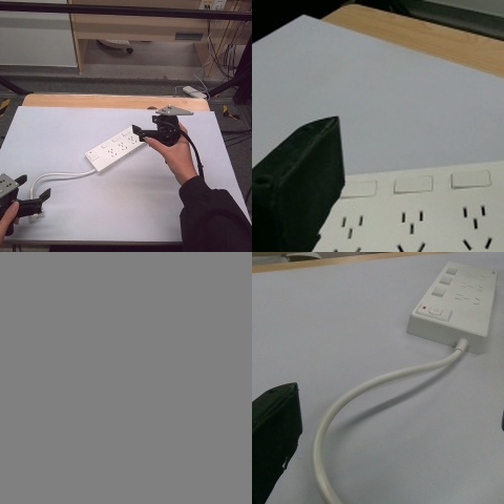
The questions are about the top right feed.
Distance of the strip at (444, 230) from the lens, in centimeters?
Roughly 21.4 cm from the viewpoint.
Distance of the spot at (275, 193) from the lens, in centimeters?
Roughly 6.9 cm from the viewpoint.
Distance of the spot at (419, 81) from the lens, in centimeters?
Roughly 37.2 cm from the viewpoint.
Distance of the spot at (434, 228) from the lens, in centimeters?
Roughly 21.7 cm from the viewpoint.
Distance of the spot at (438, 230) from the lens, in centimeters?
Roughly 21.5 cm from the viewpoint.
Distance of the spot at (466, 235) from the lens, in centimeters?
Roughly 20.7 cm from the viewpoint.
